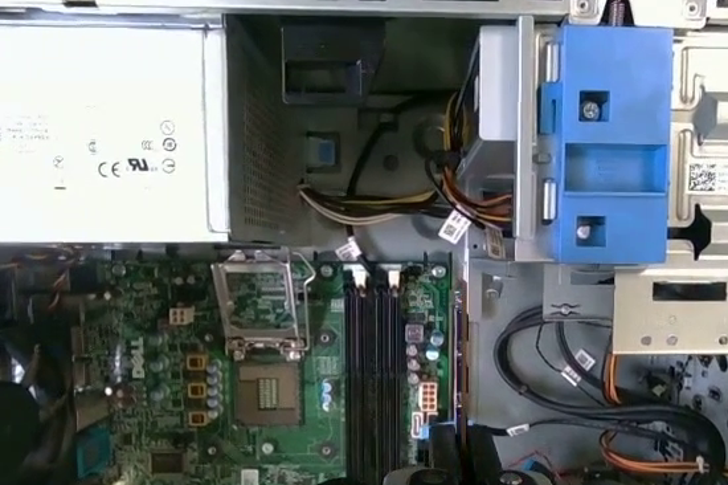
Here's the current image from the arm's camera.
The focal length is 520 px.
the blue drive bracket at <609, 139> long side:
0.08 metres.
